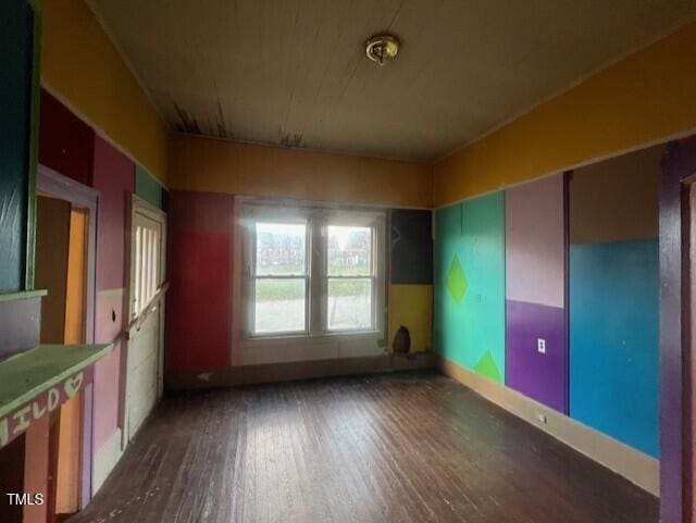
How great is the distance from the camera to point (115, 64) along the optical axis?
226 centimetres

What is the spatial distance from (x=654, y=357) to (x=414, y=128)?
9.05ft

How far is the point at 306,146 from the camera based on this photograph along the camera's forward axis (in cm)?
412

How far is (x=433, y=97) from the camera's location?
294 centimetres

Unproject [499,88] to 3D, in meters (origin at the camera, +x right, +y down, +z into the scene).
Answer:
(1.23, -1.40, 2.77)

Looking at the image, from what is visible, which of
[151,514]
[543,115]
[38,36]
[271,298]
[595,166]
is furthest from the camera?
[271,298]

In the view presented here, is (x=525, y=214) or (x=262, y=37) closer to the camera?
(x=262, y=37)

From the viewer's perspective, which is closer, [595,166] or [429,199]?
[595,166]

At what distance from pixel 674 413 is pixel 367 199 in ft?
11.4

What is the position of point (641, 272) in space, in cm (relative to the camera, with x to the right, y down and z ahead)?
(188, 7, 220)

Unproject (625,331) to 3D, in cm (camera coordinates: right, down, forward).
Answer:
(185, 46, 228)

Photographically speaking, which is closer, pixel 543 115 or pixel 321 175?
pixel 543 115

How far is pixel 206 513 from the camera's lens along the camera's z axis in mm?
1911

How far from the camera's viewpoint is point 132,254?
2.57 m

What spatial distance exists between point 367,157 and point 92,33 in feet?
9.96

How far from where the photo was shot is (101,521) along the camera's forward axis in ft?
6.11

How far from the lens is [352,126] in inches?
140

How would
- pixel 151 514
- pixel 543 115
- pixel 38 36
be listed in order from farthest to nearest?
1. pixel 543 115
2. pixel 151 514
3. pixel 38 36

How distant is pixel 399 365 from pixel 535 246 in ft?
7.75

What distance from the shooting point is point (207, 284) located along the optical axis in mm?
3855

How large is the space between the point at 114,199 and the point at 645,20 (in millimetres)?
3445

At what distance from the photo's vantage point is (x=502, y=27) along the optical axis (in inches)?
80.9

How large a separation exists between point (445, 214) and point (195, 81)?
10.3 feet
